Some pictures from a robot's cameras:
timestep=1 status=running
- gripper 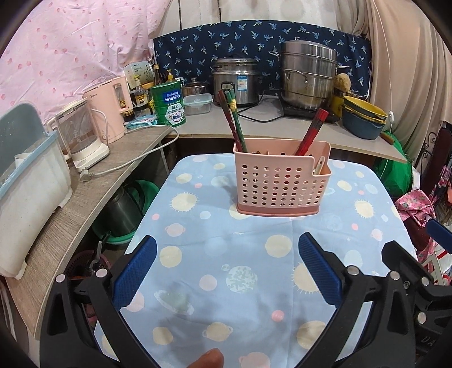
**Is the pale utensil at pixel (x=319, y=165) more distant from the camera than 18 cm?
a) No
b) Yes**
b) Yes

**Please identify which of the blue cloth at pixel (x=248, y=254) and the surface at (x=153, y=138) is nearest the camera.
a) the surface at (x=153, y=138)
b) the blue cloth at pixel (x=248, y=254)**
b) the blue cloth at pixel (x=248, y=254)

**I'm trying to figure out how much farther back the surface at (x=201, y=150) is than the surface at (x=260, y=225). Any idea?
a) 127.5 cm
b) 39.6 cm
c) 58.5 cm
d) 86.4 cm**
b) 39.6 cm

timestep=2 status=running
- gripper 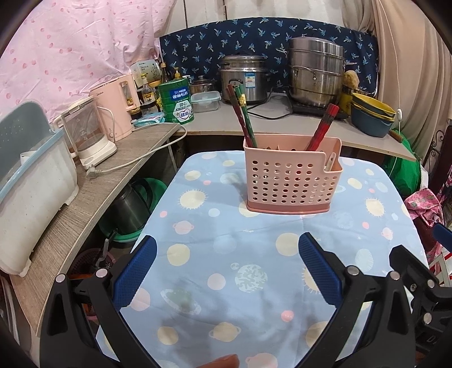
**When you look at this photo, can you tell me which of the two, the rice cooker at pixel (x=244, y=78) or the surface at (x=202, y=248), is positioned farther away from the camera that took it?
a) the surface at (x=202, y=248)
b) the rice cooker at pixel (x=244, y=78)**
b) the rice cooker at pixel (x=244, y=78)

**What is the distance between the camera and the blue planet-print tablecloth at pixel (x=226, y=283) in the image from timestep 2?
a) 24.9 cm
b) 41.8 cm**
a) 24.9 cm

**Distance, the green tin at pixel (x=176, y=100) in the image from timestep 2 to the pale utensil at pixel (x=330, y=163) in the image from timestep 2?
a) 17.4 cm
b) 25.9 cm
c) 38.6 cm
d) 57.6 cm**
d) 57.6 cm

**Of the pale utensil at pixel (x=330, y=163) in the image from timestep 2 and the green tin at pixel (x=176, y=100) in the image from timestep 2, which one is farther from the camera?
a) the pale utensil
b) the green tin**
b) the green tin

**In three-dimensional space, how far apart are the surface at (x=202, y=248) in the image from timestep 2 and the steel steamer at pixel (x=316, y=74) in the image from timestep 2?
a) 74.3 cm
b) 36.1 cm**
a) 74.3 cm

